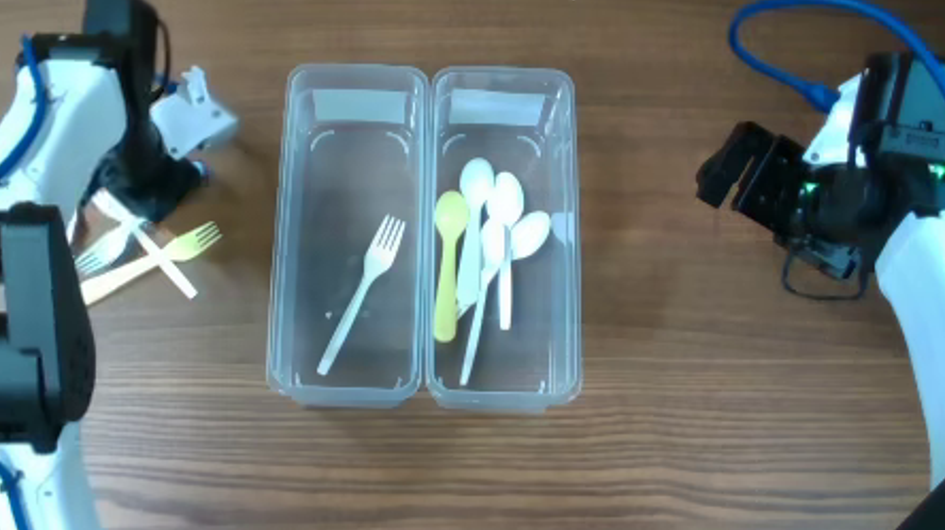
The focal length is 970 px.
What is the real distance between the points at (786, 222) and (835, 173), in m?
0.05
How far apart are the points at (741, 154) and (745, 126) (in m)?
0.02
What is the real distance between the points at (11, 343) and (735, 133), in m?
0.55
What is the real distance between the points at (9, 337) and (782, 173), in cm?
55.6
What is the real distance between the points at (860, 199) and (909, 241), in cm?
4.4
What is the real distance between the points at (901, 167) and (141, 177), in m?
0.57
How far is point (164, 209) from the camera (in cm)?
84.6
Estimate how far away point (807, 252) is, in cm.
74.3
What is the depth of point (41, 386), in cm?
53.3
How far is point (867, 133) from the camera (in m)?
0.64
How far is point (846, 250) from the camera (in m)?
0.75
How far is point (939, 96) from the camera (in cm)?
60.9
